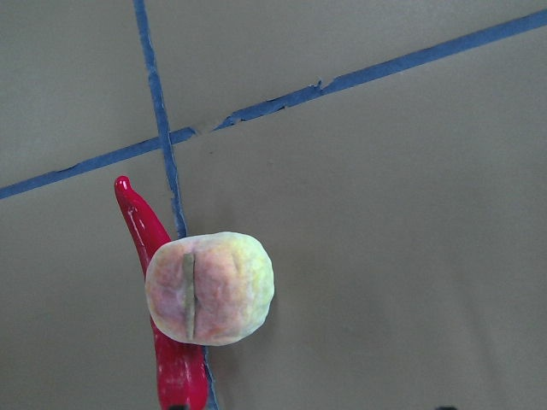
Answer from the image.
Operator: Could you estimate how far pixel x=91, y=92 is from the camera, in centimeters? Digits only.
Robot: 34.3
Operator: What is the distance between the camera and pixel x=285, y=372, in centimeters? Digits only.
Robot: 27.7
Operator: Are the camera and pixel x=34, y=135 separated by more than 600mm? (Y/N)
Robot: N
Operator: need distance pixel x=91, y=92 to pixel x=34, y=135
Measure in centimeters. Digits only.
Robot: 6.9
